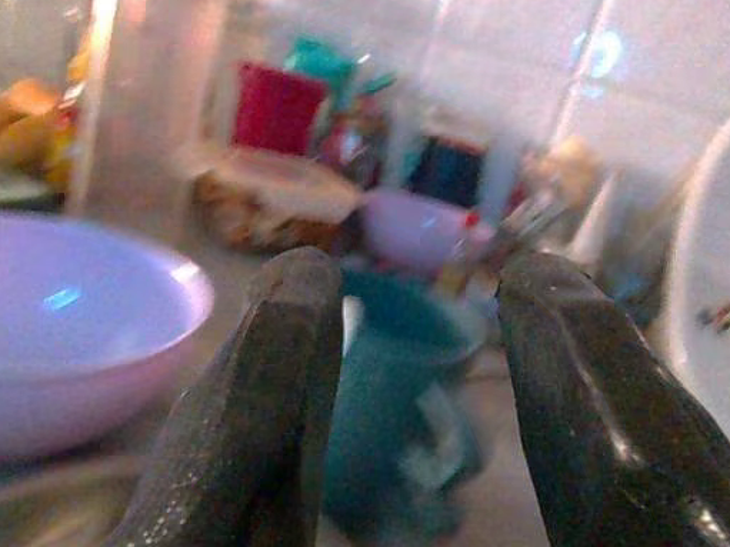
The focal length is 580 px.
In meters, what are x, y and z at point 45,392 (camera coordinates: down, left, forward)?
(0.039, 0.106, 0.194)

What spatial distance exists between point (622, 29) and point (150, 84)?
1.629 feet

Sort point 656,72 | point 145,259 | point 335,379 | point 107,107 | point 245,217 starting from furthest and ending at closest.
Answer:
point 656,72 → point 245,217 → point 107,107 → point 145,259 → point 335,379

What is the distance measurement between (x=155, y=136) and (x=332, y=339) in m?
0.374

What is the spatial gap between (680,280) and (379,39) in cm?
46.4

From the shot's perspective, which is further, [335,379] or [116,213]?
[116,213]

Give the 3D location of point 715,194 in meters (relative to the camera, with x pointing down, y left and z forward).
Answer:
(-0.058, -0.258, 0.415)

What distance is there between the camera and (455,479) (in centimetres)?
20.9

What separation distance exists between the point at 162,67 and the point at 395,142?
35.8cm

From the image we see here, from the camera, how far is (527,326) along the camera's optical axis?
0.081m

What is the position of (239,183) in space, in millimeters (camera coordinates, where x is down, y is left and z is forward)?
(-76, 105, 478)

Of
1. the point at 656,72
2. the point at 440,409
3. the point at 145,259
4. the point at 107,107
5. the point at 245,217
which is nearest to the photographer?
the point at 440,409

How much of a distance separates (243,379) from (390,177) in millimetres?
667

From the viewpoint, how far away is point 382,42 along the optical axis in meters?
0.696

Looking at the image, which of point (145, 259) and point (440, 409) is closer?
point (440, 409)

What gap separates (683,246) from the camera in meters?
0.414

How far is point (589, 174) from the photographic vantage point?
2.003ft

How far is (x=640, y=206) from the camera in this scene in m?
0.620

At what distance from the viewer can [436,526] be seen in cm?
23.1

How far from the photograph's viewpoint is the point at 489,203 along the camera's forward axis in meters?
0.677

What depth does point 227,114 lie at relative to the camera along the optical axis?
2.127 feet

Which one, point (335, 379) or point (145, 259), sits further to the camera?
point (145, 259)

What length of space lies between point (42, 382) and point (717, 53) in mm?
668
